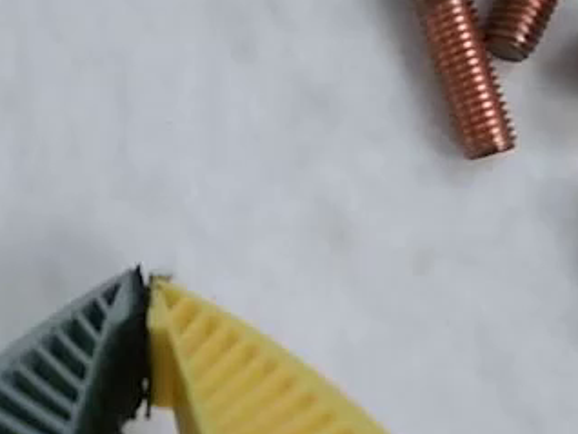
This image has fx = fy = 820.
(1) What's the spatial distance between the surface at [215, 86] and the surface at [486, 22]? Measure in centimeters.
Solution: 4.9 cm
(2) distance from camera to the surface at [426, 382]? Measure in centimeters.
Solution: 14.3 cm
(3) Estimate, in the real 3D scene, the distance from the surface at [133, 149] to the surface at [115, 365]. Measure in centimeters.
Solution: 5.0 cm
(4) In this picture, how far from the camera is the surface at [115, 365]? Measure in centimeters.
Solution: 10.7 cm
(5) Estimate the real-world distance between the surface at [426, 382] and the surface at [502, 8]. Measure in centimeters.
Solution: 6.6 cm
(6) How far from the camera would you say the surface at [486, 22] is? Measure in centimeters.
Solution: 14.8 cm
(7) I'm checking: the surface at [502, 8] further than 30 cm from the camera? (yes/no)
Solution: no
